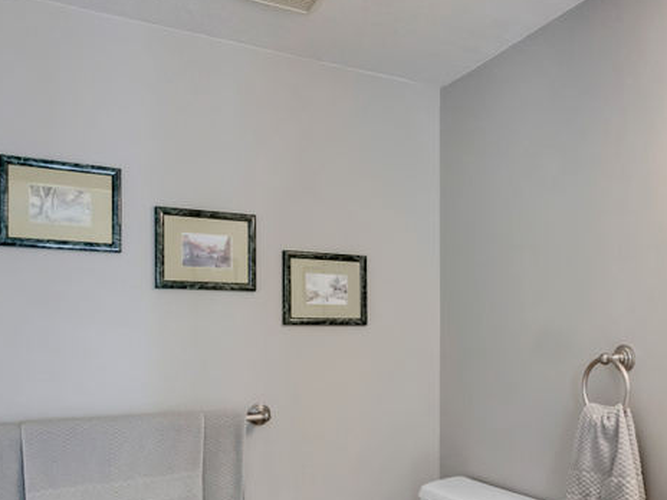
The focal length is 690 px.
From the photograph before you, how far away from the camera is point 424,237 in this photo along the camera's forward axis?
8.85ft

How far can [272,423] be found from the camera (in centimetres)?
240

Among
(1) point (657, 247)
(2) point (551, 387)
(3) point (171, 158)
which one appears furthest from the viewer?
(3) point (171, 158)

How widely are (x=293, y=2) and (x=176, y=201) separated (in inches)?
28.3

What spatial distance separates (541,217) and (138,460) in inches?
55.9

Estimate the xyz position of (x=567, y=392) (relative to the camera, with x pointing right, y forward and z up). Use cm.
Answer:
(70, 194, -42)

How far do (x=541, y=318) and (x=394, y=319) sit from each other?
0.68 meters

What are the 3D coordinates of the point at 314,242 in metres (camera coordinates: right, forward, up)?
(-0.05, 2.53, 0.02)

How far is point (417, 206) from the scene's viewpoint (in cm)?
270

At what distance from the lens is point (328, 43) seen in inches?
96.8

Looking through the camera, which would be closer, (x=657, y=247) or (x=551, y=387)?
(x=657, y=247)

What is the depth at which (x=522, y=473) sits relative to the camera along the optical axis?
2103 millimetres

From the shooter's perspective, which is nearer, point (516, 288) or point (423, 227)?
point (516, 288)

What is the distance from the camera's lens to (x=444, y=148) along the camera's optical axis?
107 inches

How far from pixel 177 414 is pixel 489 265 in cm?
112

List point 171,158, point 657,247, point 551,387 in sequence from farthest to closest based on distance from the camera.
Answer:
point 171,158
point 551,387
point 657,247

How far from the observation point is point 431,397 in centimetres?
263

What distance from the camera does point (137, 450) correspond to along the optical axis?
7.04ft

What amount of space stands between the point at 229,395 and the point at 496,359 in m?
0.90

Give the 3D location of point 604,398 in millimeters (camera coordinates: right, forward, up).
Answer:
(754, 1793, -411)

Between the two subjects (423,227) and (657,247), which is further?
(423,227)

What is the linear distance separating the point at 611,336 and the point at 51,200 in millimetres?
1670

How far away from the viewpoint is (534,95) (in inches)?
86.9
